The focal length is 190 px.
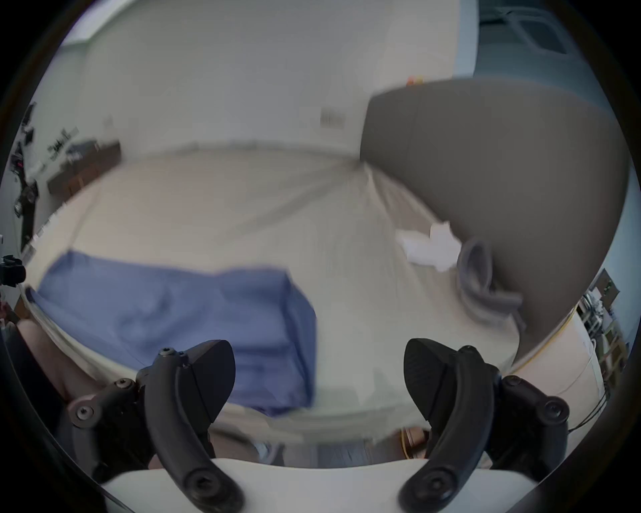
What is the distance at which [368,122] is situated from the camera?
1.090 metres

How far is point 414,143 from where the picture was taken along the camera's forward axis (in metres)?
0.613

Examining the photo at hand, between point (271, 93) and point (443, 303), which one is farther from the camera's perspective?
point (271, 93)

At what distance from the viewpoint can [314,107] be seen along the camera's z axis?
108.6cm

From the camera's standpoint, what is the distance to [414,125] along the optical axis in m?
0.588

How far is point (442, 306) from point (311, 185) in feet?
1.739

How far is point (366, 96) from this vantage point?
1042 mm

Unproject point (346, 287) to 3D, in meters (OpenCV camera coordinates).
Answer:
(0.039, 0.046, 0.285)

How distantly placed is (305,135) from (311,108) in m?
0.218

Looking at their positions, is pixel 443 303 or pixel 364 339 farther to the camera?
pixel 443 303

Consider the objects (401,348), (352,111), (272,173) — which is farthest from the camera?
(352,111)

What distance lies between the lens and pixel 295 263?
31.1cm

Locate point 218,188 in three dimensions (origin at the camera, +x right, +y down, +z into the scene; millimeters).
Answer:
(-331, -224, 535)

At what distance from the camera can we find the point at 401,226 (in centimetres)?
46.9

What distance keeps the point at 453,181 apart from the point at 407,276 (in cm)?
37.2

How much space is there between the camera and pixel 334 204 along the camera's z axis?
0.514m

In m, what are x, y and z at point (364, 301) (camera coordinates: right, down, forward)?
(0.064, 0.065, 0.268)

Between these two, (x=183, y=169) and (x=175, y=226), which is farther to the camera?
(x=183, y=169)

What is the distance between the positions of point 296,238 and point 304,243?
0.075 feet

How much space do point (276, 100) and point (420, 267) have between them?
1.409 m

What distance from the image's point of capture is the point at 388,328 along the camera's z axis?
0.236 meters

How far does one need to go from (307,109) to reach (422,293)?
55.16 inches

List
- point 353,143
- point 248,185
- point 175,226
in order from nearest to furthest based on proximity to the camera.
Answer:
point 175,226 < point 248,185 < point 353,143
